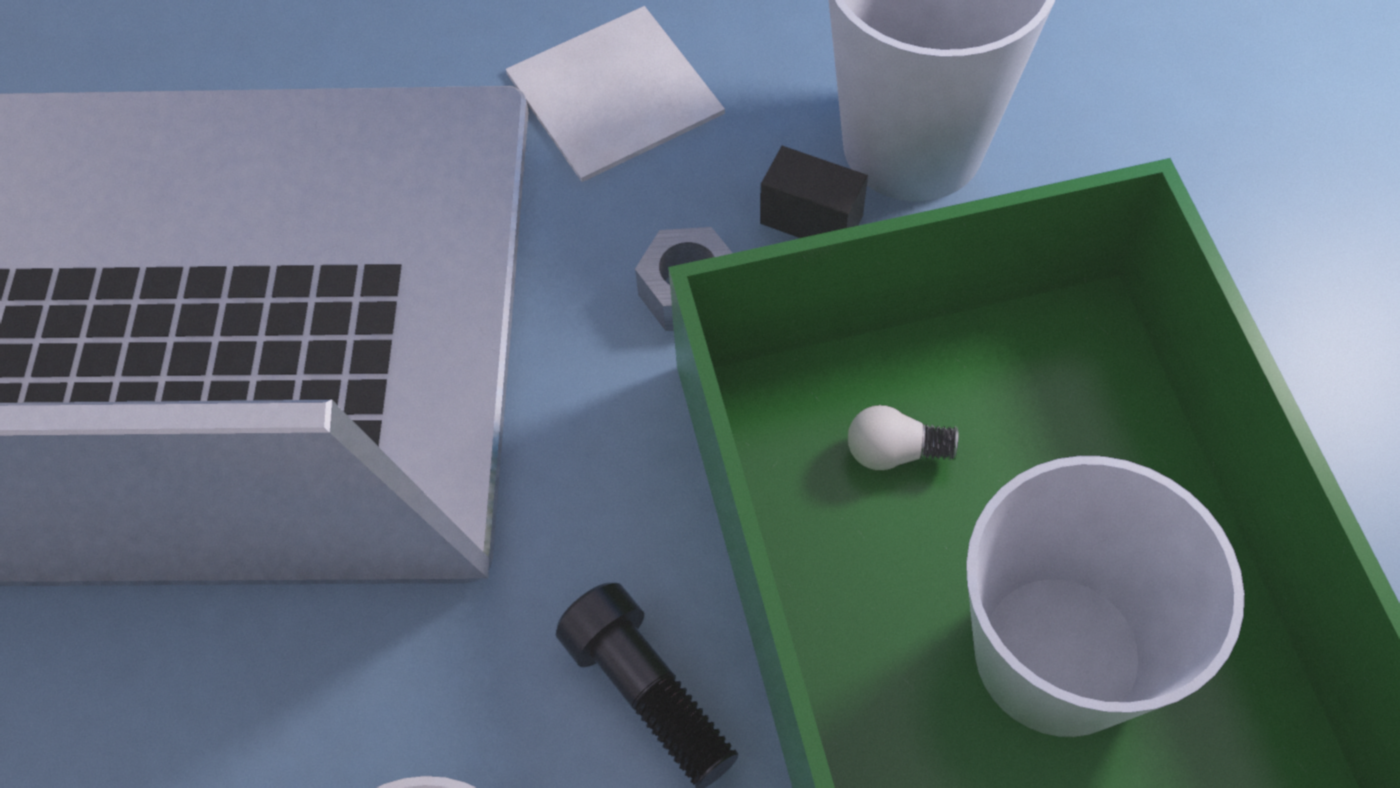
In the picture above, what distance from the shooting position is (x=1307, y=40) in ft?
2.221

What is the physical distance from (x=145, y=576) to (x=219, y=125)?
224mm

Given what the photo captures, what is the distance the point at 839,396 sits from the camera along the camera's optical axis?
1.926ft

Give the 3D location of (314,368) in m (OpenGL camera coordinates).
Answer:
(-0.159, 0.011, -0.589)

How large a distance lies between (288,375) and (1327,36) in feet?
1.654

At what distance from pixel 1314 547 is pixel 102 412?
0.394 metres

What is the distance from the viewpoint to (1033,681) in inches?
17.66

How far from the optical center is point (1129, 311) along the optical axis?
23.74 inches

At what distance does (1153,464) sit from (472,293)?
0.289 m

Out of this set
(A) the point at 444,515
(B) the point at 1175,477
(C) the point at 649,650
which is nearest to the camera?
(A) the point at 444,515

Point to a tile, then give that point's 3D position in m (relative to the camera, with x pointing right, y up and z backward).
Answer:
(614, 93), at (-0.040, 0.141, -0.668)

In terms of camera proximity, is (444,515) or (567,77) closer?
(444,515)

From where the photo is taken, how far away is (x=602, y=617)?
514 millimetres

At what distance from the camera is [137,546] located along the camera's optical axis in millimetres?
479

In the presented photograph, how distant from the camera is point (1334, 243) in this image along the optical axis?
620mm

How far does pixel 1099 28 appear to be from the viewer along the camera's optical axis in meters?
0.684

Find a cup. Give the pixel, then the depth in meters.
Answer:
(1098, 594), 0.538 meters

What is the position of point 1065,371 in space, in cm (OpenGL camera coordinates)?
(15.1, 0.9, -59.0)

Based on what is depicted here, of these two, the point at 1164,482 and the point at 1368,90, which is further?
the point at 1368,90
